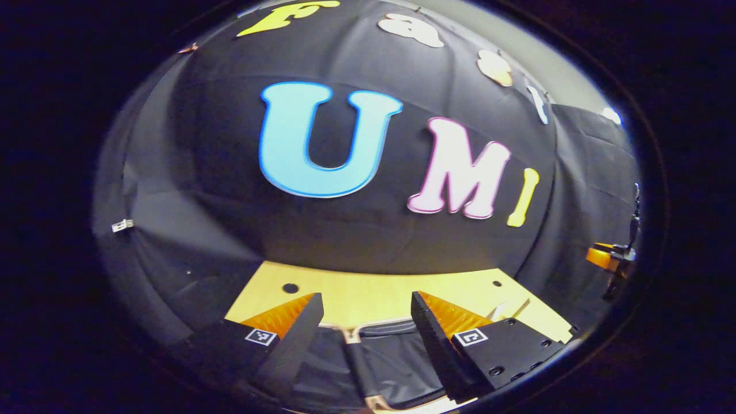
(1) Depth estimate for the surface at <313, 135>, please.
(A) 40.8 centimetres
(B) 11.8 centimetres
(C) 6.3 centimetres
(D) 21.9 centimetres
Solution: (A) 40.8 centimetres
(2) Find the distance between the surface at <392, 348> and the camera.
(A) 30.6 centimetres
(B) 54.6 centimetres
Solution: (A) 30.6 centimetres
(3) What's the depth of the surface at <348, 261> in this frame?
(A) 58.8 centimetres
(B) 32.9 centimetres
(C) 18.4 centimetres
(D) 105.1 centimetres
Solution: (A) 58.8 centimetres
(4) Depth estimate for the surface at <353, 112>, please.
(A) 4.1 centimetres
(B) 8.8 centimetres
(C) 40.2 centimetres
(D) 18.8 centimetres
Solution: (C) 40.2 centimetres
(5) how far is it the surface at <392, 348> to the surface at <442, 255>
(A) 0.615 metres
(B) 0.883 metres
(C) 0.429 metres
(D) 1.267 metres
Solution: (C) 0.429 metres
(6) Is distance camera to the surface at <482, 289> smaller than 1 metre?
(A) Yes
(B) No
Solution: (A) Yes
